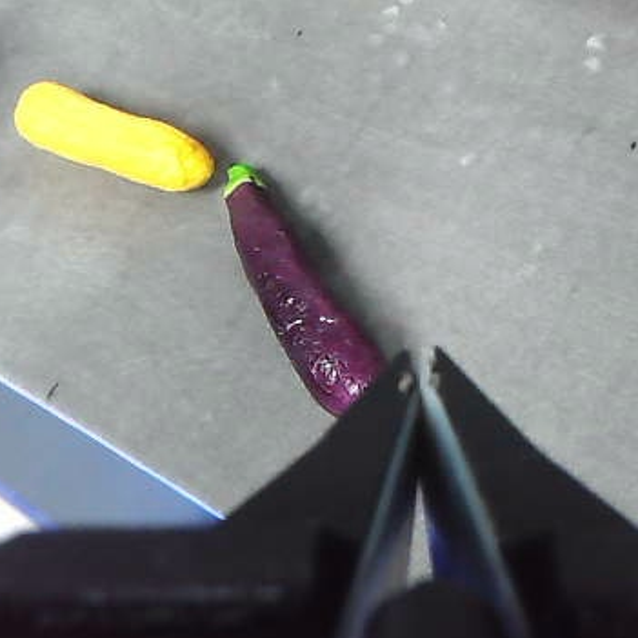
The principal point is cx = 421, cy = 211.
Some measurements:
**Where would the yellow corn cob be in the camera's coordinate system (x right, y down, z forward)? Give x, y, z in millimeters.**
-172, -43, 458

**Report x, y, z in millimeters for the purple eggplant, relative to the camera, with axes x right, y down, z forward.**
-60, 40, 387

